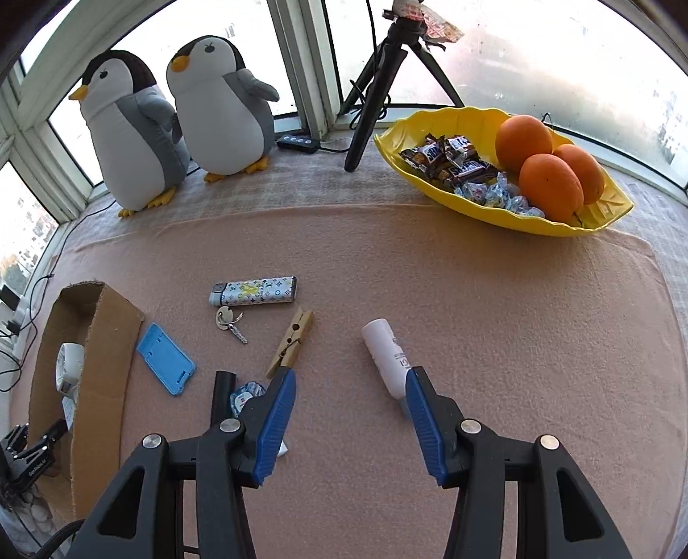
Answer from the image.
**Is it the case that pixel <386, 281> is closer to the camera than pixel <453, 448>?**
No

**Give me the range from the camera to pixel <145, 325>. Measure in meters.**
0.236 meters

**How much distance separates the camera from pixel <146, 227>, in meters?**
0.336 meters

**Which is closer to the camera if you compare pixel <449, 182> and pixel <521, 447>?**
Pixel <521, 447>

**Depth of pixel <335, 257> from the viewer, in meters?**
0.241 meters

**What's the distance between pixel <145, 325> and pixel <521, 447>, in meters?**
0.320 meters

